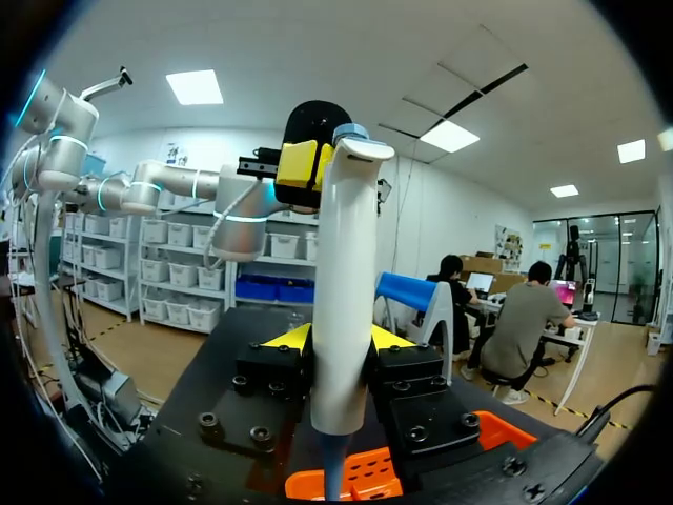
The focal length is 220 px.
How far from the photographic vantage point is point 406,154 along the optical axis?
3.09 metres

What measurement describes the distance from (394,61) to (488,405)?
2117mm

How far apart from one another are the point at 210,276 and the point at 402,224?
8.373 ft

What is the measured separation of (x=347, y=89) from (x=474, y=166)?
2.46 m

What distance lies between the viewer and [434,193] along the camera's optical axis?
10.778 ft

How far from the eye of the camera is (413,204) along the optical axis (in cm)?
316.3

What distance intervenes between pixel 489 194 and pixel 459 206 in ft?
3.52

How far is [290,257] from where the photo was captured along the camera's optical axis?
7.276ft

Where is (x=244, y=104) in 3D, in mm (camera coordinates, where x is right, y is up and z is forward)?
(-1115, 1628, 2009)

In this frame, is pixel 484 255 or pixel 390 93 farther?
pixel 484 255

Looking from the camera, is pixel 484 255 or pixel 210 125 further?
pixel 484 255

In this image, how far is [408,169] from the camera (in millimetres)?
3163

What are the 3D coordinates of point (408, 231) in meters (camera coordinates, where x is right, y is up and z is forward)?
(0.977, 0.202, 3.122)

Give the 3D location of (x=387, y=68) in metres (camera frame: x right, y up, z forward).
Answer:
(0.394, 1.505, 1.418)

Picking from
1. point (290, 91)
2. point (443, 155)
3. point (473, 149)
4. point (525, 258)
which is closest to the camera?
point (290, 91)

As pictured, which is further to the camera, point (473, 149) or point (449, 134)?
point (473, 149)

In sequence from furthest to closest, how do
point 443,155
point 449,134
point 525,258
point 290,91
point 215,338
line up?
point 525,258
point 443,155
point 449,134
point 290,91
point 215,338

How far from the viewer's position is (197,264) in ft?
7.27

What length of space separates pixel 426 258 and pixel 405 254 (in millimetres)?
393

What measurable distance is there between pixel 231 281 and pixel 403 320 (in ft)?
7.80

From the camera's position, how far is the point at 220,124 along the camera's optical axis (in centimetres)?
238.8

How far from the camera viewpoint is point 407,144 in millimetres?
2784

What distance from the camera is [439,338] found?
1.75 metres
